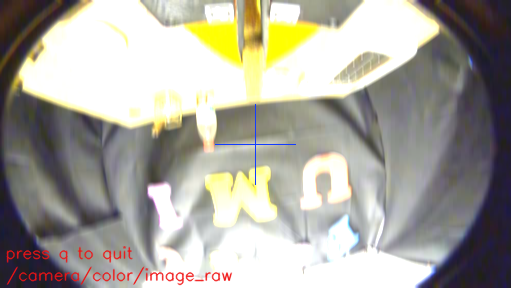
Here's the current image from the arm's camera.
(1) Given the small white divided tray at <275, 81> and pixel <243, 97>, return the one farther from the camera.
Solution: I'd go with pixel <243, 97>.
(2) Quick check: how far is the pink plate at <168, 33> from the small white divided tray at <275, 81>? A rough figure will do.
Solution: It's about 405 millimetres.
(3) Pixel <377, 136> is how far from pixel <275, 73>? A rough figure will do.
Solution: It comes to 768 millimetres.
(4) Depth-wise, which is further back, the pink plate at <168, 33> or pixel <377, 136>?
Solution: Pixel <377, 136> is further away.
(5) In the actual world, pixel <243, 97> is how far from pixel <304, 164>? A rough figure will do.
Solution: I get 507 millimetres.
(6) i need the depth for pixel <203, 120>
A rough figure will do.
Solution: Somewhere near 481 millimetres.
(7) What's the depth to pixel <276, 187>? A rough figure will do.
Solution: 874 millimetres, roughly.
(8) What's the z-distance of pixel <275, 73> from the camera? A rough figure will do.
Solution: Roughly 474 millimetres.
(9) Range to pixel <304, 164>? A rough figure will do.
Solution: Pixel <304, 164> sits about 869 millimetres away.
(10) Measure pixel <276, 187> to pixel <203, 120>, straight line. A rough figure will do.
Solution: approx 592 millimetres
